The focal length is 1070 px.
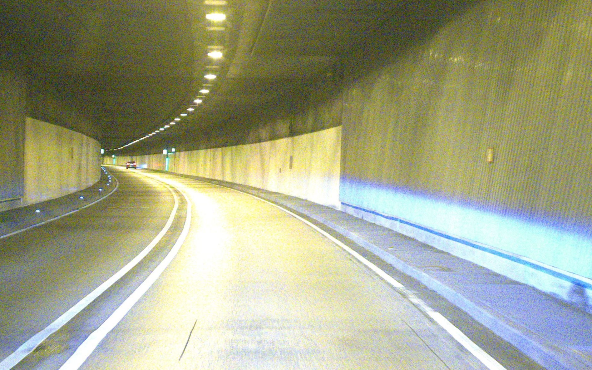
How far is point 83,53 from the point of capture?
1323 inches

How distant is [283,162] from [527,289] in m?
42.7

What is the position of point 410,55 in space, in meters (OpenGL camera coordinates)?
(2.40, 2.71, -22.46)

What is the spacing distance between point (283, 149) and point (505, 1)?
40.6m

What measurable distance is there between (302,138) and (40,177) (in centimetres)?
1601

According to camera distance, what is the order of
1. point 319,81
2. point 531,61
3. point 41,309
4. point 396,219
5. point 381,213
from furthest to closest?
point 319,81 → point 381,213 → point 396,219 → point 531,61 → point 41,309

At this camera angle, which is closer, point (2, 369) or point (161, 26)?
point (2, 369)

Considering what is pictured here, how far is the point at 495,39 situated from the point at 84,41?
55.3ft

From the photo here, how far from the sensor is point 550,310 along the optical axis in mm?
10440

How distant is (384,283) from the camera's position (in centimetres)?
1391

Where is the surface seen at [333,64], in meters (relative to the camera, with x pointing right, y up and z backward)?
(1.29, 4.10, -36.73)

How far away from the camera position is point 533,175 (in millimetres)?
12599

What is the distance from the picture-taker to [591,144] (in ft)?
34.0

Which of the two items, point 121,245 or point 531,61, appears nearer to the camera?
point 531,61

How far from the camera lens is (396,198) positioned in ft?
78.2

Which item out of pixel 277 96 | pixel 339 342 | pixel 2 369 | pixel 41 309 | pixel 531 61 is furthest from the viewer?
pixel 277 96

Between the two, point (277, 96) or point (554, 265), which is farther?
point (277, 96)

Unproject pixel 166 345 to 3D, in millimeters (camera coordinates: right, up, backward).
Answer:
(-1089, -1345, -9002)

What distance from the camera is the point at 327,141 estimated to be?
38.9 m

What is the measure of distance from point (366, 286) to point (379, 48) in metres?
14.7

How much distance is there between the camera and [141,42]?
29.4 meters

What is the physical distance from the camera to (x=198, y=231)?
24.0 meters

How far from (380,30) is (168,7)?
604 cm
